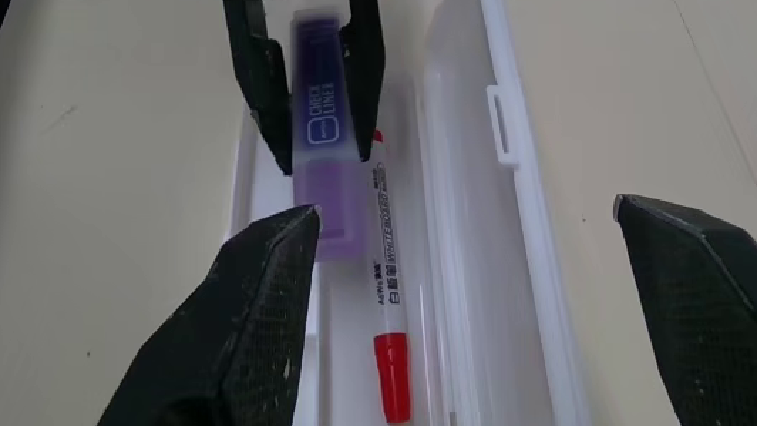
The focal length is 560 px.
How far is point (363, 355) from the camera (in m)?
0.226
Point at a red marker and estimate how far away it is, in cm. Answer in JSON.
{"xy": [390, 342], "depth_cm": 22.0}
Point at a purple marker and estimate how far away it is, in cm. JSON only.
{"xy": [327, 161], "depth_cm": 20.7}
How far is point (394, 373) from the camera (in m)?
0.216
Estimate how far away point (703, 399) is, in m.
0.074
